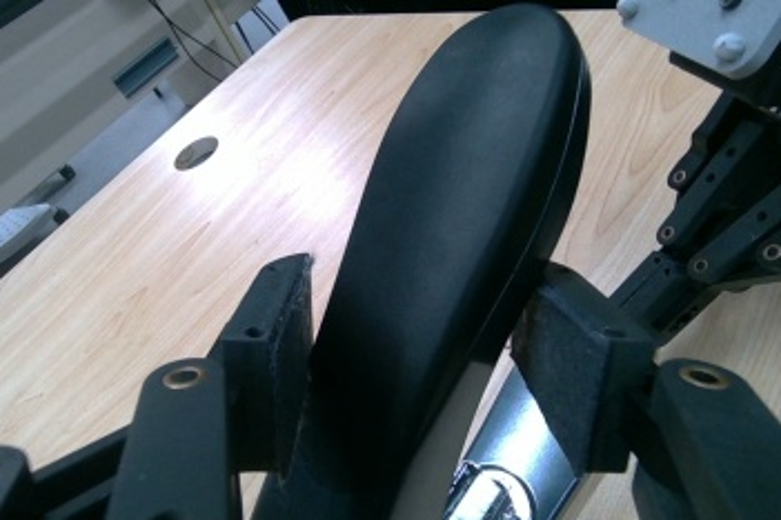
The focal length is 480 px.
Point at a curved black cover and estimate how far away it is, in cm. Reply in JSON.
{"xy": [470, 185], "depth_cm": 7.9}
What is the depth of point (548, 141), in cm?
7.4
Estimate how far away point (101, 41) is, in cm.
133.9
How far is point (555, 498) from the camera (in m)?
0.182
